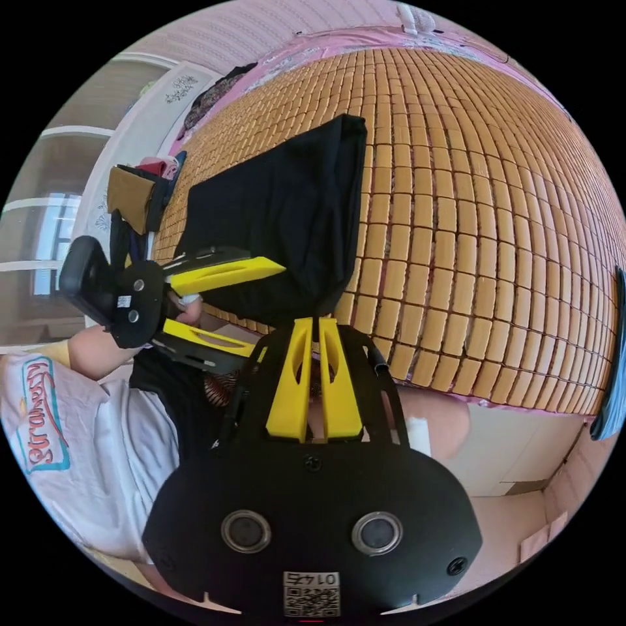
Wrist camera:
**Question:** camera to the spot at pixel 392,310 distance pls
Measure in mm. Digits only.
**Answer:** 184

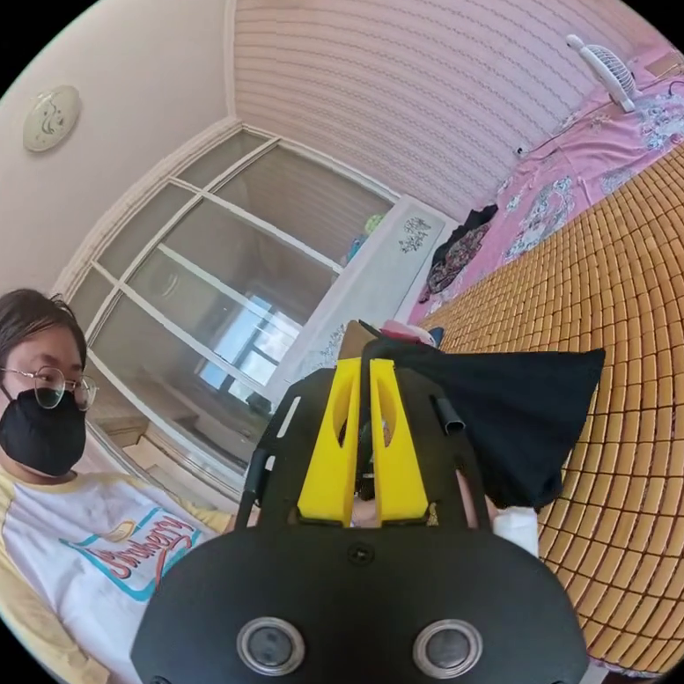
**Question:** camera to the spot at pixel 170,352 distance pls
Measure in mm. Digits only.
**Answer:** 1548

